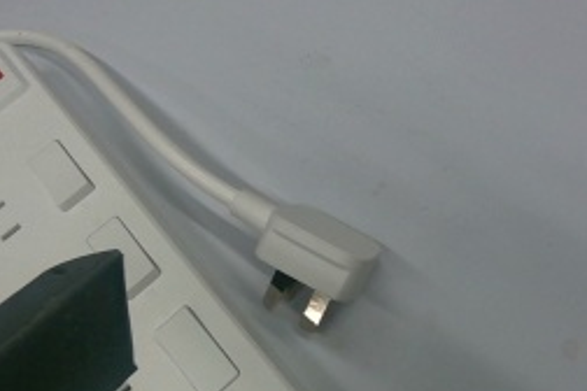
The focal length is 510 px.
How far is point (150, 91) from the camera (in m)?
0.227
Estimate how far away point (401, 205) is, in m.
0.195
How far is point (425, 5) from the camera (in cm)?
22.6
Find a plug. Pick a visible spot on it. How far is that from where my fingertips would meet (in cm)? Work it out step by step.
Where the fingertips would meet: at (365, 263), depth ≈ 11.2 cm
Plug: at (320, 254), depth ≈ 15.6 cm
Forward = object depth - fingertip depth = 15.6 - 11.2 = 4.4 cm
Right of the fingertips ≈ -1.0 cm
Down from the fingertips ≈ 0.0 cm
Distance = sqrt(forward^2 + right^2 + down^2) = sqrt(4.4^2 + (-1.0)^2 + 0.0^2) = 4.5 cm
